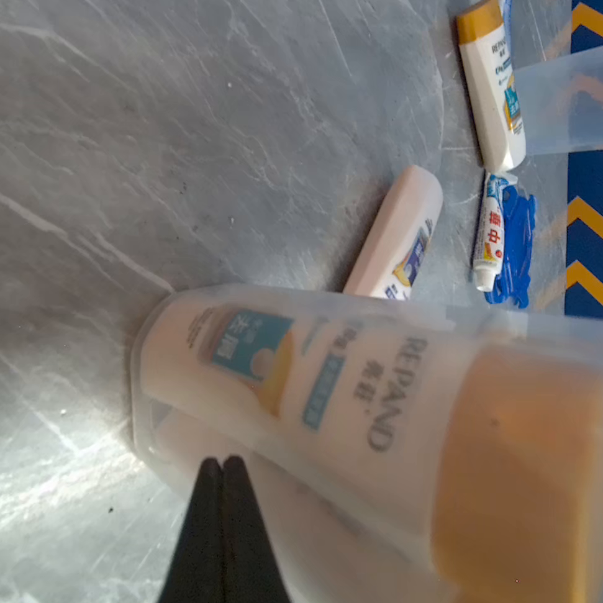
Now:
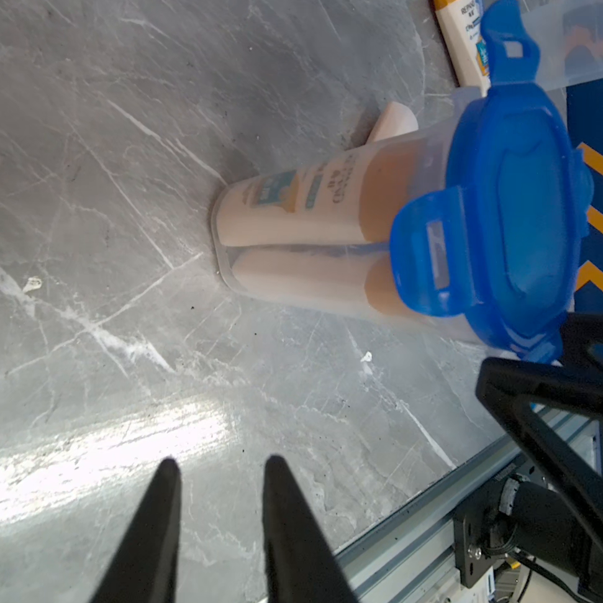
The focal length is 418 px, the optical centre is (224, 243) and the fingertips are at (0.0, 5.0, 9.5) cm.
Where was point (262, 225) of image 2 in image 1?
[216, 406]
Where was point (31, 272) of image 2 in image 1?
out of view
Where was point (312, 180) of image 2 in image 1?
[322, 362]
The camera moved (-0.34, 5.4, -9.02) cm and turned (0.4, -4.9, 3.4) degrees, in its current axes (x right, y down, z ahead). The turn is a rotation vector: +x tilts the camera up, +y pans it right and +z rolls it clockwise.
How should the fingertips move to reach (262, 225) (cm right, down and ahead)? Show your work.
In image 1: (216, 406)
Lens distortion: small
With the camera's turn undone = (216, 406) rotated by (-0.4, 4.9, -3.4) degrees = (262, 409)
Disparity in y = 409 − 225 = 184 px
Pixels from centre = 409 − 243 = 166 px
Depth = (focal length × move down − pixels from centre × move ahead) ÷ disparity = (418 × 5.4 − 166 × (-9.02)) ÷ 184 = (2257.2 − (-1497.32)) ÷ 184 = 3754.52 ÷ 184 = 20.4 cm
Right of the camera = (x − centre x) × depth ÷ focal length = (262 − 224) × 20.4 ÷ 418 = 1.9 cm
Down from the camera = (y − centre y) × depth ÷ focal length = (225 − 243) × 20.4 ÷ 418 = -0.9 cm
Offset = (right, down, depth) − fingertips = (1.9, -0.9, 20.4) − (0.0, 5.0, 9.5) = (1.9, -5.9, 10.9) cm
Between the fingers? no
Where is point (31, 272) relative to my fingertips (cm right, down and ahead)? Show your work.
In image 1: out of view, so can't triangulate
Depth ≈ 18.7 cm
Right of the camera = (x − centre x) × depth ÷ focal length = (31 − 224) × 18.7 ÷ 418 = -8.6 cm
Down from the camera = (y − centre y) × depth ÷ focal length = (272 − 243) × 18.7 ÷ 418 = 1.3 cm
Offset = (right, down, depth) − fingertips = (-8.6, 1.3, 18.7) − (0.0, 5.0, 9.5) = (-8.6, -3.7, 9.2) cm
Between the fingers? no
